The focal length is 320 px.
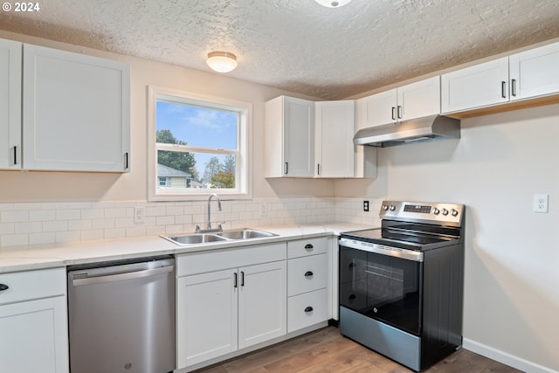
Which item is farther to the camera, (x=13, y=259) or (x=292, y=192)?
(x=292, y=192)

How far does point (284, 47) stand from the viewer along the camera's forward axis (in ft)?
7.71

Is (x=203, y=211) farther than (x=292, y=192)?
No

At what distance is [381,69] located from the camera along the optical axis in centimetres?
280

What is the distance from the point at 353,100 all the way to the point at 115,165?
2412 mm

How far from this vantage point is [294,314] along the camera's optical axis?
2.70 meters

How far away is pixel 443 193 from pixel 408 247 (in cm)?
78

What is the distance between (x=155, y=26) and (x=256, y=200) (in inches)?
68.9

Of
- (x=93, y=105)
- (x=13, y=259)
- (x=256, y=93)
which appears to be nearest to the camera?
(x=13, y=259)

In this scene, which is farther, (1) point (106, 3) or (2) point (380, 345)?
(2) point (380, 345)

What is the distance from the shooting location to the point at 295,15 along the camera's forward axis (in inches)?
74.7

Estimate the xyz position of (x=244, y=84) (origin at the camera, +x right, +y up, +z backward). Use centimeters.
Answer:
(-35, 100, -313)

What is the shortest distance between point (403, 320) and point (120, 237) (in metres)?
2.23

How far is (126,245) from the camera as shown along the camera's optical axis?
7.13 feet

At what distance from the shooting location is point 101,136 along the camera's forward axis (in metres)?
2.13

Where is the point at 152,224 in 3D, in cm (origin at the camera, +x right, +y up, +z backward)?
(-105, -31, -264)

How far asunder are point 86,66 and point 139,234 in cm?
127

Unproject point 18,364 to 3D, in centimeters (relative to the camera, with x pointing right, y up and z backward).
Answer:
(-135, -93, -166)

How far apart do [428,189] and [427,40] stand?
1268 millimetres

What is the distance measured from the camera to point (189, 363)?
2182mm

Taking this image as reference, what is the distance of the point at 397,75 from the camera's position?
9.68 feet

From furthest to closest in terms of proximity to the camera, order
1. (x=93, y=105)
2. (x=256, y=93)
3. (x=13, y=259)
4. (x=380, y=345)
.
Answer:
(x=256, y=93) > (x=380, y=345) > (x=93, y=105) > (x=13, y=259)

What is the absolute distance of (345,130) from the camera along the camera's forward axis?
322cm
